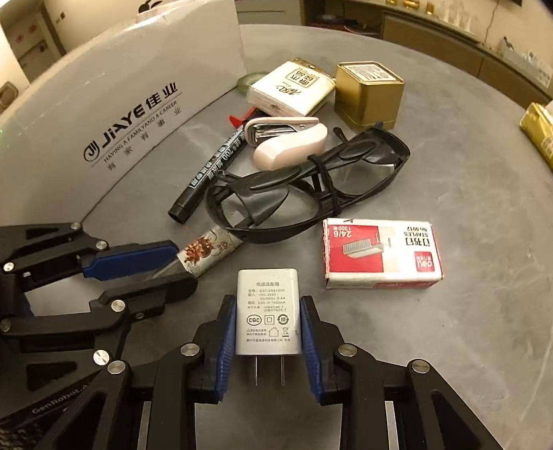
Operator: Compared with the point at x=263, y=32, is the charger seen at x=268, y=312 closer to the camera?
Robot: yes
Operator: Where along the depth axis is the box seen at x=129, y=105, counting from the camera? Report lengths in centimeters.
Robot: 16.2 centimetres
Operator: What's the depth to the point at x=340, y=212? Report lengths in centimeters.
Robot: 14.6 centimetres
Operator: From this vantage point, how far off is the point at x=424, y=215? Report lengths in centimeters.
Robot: 15.1 centimetres
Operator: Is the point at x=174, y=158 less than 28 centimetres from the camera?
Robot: yes
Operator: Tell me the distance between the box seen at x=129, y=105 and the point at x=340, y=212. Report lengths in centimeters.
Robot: 18.5 centimetres
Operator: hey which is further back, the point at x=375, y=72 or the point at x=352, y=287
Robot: the point at x=375, y=72
